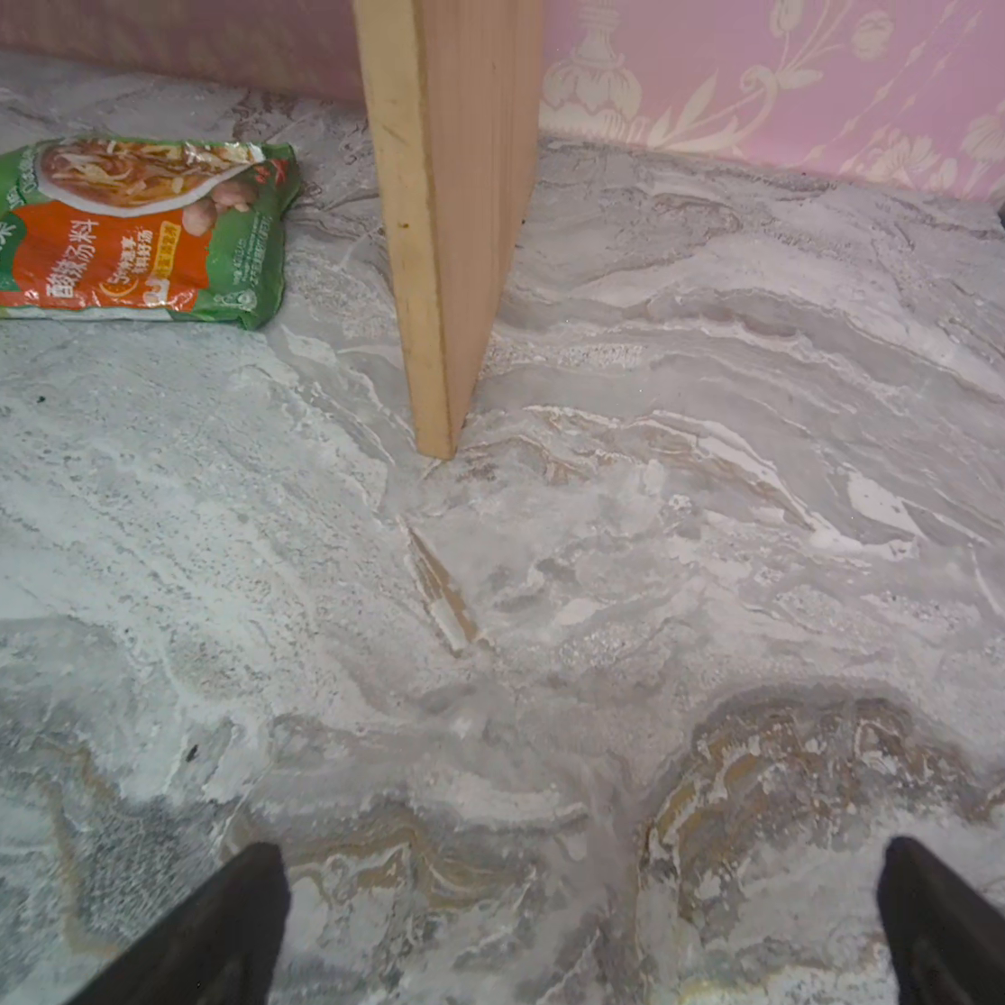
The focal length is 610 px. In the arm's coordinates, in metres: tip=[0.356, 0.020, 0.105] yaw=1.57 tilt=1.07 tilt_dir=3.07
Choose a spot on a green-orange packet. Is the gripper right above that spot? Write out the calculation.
Green-orange packet: at (119, 235)
Going straight down, the gripper lands at: (531, 918)
Error right in the picture ≈ -0.192 m
Error up in the picture ≈ 0.243 m
Picture right, in the arm's axes = (cos(yaw), sin(yaw)) = (cos(1.57), sin(1.57)) = (0.001, 1.000)
Picture up, in the arm's axes = (-sin(yaw), cos(yaw)) = (-1.000, 0.001)
Move = error right × picture right + error up × picture up = -0.192 × (0.001, 1.000) + 0.243 × (-1.000, 0.001) = (-0.243, -0.192) m
Target = tip + move = (0.356, 0.020) + (-0.243, -0.192) = (0.113, -0.172) m
Distance to move = √((-0.243)² + (-0.192)²) = 0.310 m
Lined up (within 0.02 m)? 0.310 ≥ 0.02, so no
